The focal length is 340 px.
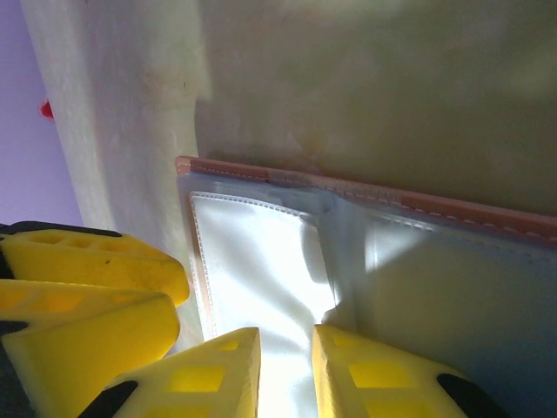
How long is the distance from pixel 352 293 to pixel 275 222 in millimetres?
27

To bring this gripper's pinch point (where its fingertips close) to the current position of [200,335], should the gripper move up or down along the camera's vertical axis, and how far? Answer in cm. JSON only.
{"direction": "down", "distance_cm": 3.8}

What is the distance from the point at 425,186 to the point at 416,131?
0.035ft

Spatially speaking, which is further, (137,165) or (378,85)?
(137,165)

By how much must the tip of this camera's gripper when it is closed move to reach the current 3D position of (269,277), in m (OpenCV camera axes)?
(-0.005, -0.016, 0.008)

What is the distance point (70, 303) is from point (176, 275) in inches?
1.54

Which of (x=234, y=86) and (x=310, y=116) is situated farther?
(x=234, y=86)

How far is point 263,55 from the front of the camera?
9.3 centimetres

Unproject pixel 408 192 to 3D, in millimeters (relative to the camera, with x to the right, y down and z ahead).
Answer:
(26, -4, 69)

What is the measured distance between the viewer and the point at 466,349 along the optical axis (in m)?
0.065

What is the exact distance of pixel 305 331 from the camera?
0.324ft

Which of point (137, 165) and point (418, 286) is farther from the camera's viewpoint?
point (137, 165)

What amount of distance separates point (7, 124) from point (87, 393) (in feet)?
1.855

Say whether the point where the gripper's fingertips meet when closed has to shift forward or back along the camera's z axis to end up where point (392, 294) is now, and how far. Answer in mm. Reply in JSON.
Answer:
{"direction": "back", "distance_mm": 19}

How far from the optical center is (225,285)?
4.82 inches

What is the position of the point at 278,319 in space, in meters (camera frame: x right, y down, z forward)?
(-0.001, 0.034, 0.105)

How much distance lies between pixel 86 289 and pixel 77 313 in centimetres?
1.2

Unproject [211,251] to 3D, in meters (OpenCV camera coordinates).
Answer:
(-0.024, 0.015, 0.120)

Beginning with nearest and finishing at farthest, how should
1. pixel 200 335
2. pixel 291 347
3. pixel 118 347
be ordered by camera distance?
1. pixel 118 347
2. pixel 291 347
3. pixel 200 335

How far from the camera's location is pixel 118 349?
0.085 m

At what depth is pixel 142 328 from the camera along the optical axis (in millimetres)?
91

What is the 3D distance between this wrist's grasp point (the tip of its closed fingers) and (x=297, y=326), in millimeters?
8

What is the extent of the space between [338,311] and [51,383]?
67 mm

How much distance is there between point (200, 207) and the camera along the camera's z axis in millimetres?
114

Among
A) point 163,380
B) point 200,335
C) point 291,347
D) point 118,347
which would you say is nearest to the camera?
point 163,380

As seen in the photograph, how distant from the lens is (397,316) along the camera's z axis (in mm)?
75

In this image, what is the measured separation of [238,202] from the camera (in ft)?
0.329
